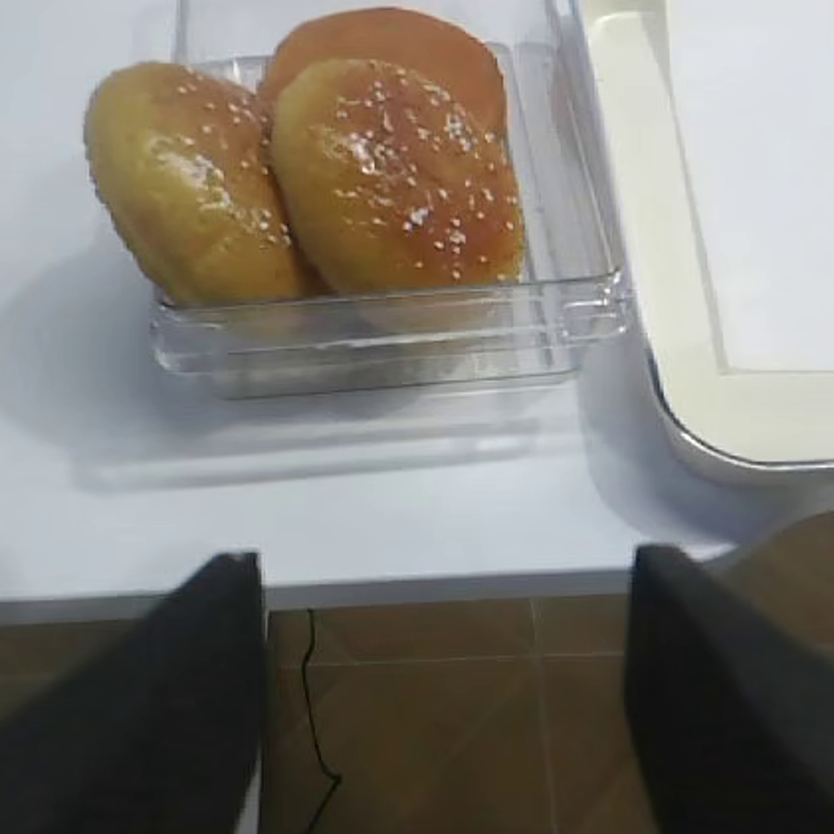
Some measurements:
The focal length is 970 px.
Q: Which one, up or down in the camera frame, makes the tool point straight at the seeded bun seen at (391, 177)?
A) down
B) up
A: B)
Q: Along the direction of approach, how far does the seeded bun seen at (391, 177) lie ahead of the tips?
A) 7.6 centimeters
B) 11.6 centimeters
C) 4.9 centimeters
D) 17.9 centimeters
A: D)
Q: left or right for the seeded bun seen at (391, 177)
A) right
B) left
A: B)
